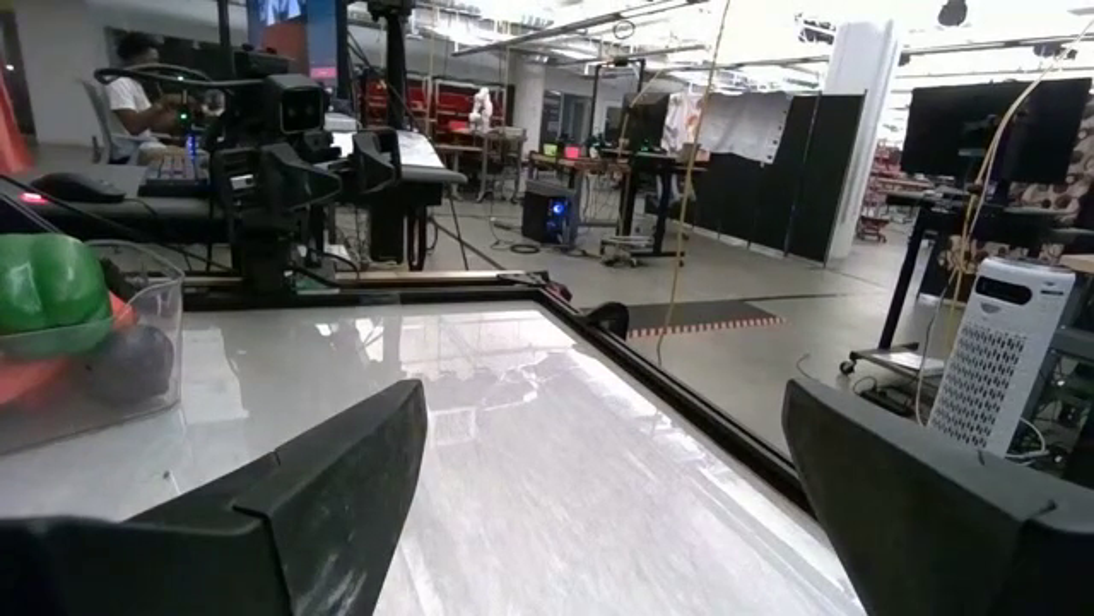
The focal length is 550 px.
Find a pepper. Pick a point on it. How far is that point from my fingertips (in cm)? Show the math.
Where the fingertips would meet: at (605, 407), depth ≈ 10.9 cm
Pepper: at (55, 296), depth ≈ 36.1 cm
Forward = object depth − fingertip depth = 36.1 − 10.9 = 25.2 cm
Right of the fingertips ≈ -33.9 cm
Down from the fingertips ≈ -3.0 cm
Distance = √(forward² + right² + down²) = √(25.2² + (-33.9)² + (-3.0)²) = 42.3 cm
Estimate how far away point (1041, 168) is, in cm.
237.2
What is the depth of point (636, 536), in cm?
35.3
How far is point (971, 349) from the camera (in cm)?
132.6
